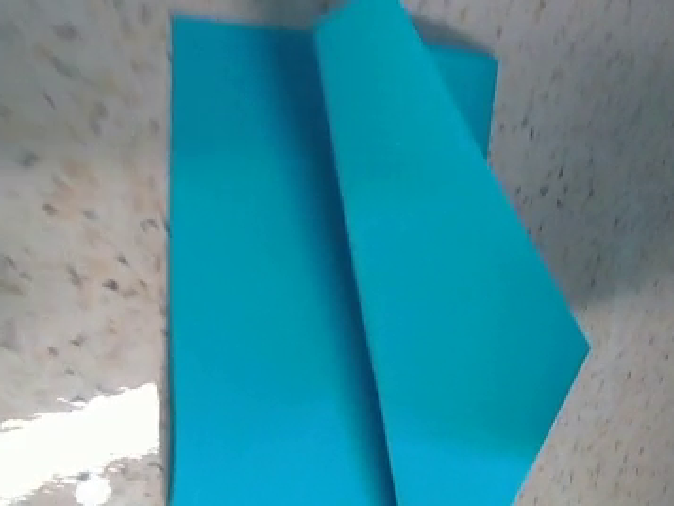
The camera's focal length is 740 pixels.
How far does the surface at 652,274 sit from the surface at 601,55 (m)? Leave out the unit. 0.112
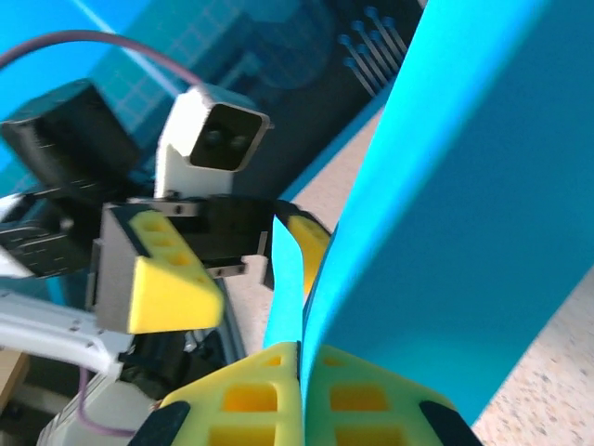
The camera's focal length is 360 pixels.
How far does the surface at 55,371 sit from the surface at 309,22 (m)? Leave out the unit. 1.730
